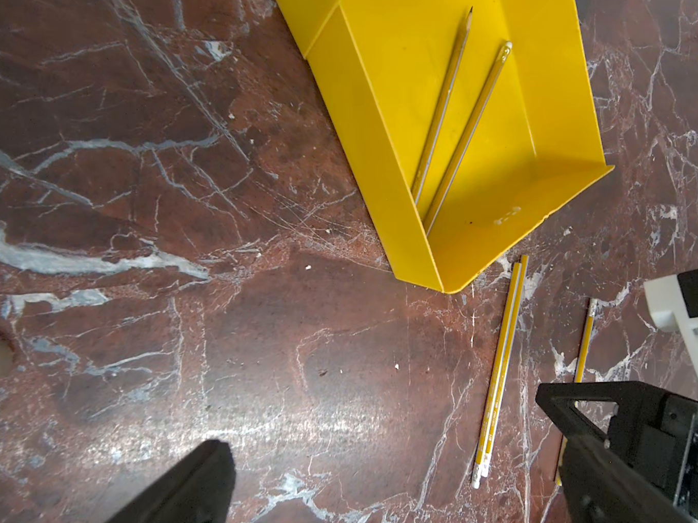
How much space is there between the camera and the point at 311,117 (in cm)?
22.4

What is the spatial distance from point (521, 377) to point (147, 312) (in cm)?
30.6

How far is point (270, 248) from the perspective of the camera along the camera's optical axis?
21.9 cm

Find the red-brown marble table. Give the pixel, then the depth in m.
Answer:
(174,223), 0.200 m

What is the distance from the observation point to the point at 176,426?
205 mm

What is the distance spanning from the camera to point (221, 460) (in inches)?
3.85

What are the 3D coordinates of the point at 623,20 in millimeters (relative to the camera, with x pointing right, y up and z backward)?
(311, 255, -349)

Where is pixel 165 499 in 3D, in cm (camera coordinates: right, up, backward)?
(-3.7, -4.7, -7.8)

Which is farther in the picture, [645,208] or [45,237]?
[645,208]

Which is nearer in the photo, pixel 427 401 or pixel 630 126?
pixel 427 401

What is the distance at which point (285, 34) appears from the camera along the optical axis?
8.47 inches

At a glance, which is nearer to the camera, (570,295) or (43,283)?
(43,283)

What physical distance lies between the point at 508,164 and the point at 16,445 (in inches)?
13.73

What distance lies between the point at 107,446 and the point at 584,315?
1.355ft

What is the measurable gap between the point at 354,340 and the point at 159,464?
12.4cm

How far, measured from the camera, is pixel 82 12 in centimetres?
18.1

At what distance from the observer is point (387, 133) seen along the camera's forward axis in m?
0.174

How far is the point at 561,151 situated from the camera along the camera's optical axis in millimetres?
277

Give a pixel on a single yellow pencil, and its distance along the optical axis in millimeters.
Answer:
(584, 343), 347 millimeters

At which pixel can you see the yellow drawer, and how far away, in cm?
(535, 115), 28.4 cm
